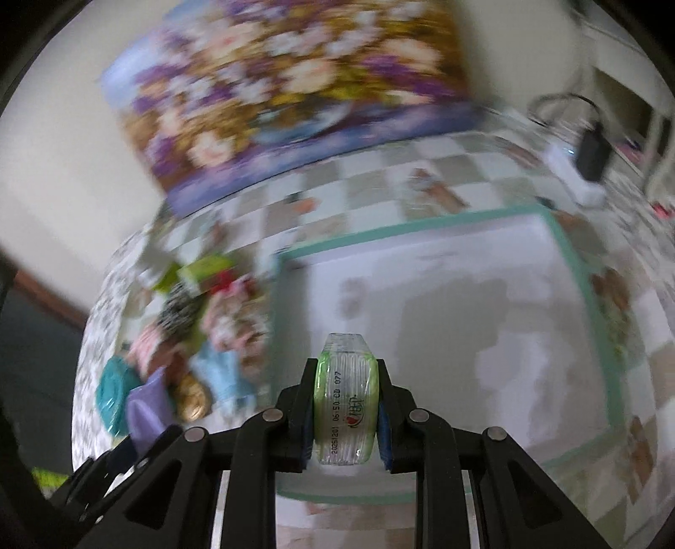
Could you check which is nearer to the camera, point (233,173) or point (253,91)?
Point (253,91)

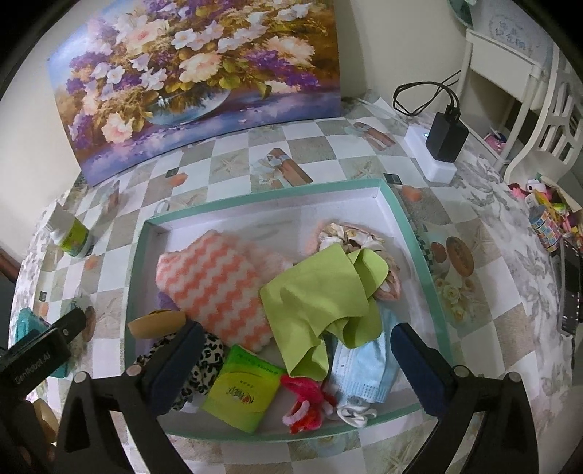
Could you check which is nearer to the camera, point (195,334) or point (380,332)?
Point (195,334)

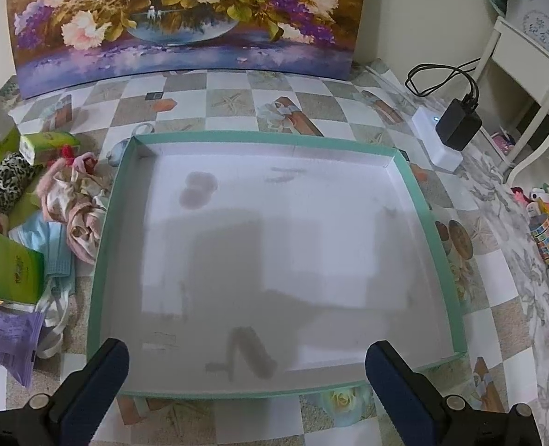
Could you check which is nearer to the camera, point (9,229) or point (160,390)?
Point (160,390)

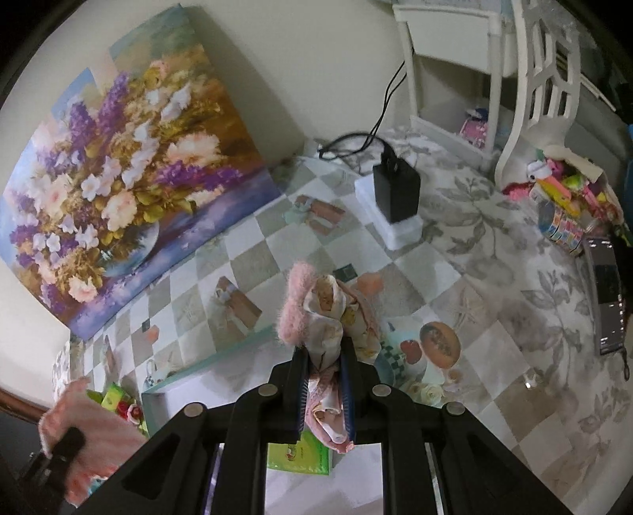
Could you check which is nearer to the camera, point (427,111) or point (285,211)?
Point (285,211)

